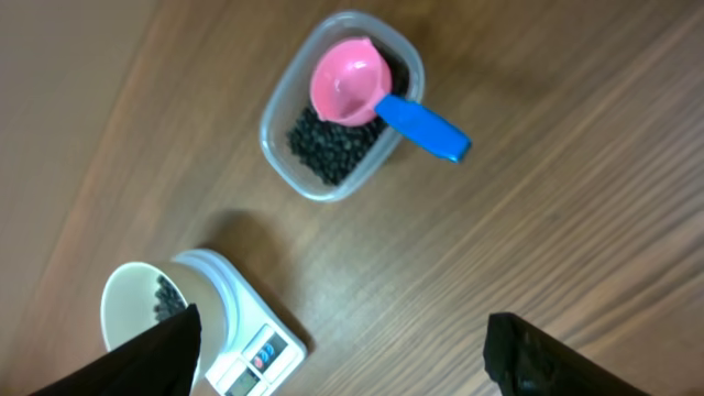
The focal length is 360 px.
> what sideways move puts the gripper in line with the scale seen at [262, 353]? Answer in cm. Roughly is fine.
The sideways correction needed to align the end effector with the scale seen at [262, 353] is 11 cm to the left.
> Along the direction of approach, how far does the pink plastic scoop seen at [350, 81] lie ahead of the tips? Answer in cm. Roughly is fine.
To be level with the pink plastic scoop seen at [350, 81], the gripper must still advance 27 cm.
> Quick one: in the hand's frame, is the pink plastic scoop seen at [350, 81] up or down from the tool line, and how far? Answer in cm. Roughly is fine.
The up/down move of the end effector in its own frame that lines it up with the pink plastic scoop seen at [350, 81] is 3 cm up.
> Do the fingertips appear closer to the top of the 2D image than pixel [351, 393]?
Yes.
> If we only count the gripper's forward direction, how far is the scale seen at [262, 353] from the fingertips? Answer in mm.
The axial distance from the jaws to the scale seen at [262, 353] is 249 mm.
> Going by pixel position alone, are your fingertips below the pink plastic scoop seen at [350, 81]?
Yes.
